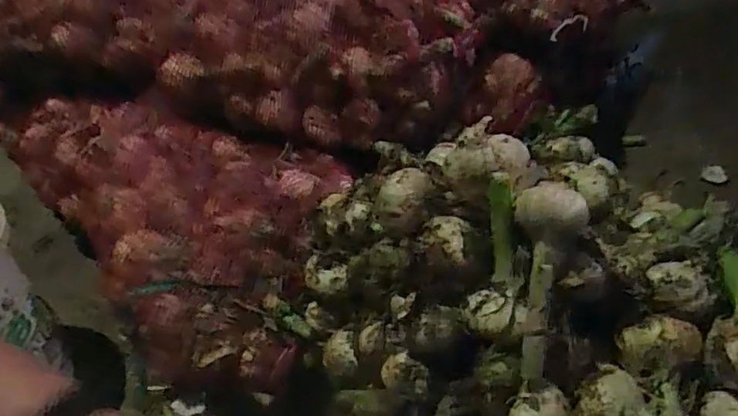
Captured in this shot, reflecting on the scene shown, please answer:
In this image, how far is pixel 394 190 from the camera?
0.414m

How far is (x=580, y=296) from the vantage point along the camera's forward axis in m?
0.382

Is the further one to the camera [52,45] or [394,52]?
[52,45]

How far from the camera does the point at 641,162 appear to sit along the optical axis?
98.4cm

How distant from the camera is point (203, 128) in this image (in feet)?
2.445

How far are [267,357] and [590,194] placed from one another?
352 mm

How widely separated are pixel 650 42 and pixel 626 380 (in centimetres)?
119.3

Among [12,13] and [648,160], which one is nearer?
[12,13]

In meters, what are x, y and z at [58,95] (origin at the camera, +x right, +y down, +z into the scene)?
(-0.447, -0.163, 0.808)

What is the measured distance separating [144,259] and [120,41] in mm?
344

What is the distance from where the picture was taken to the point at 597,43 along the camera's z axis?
105.8cm

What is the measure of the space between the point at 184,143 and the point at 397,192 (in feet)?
1.398

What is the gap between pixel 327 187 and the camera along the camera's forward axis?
0.629m

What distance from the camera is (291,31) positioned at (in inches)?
26.32

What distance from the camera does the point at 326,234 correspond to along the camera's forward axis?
58.4cm

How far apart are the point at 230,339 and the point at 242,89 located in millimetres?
317

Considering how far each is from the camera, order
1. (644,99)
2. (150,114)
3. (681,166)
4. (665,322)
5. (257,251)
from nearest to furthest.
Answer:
1. (665,322)
2. (257,251)
3. (150,114)
4. (681,166)
5. (644,99)

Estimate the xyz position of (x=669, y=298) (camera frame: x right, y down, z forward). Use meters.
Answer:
(0.235, 0.071, 0.410)

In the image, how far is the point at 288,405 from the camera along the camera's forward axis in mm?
619

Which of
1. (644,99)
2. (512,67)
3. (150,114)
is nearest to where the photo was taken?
(150,114)

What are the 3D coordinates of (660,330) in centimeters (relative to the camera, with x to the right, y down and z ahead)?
(21.2, 8.9, 38.1)

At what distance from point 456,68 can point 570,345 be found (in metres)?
0.412

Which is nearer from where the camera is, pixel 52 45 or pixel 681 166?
pixel 52 45
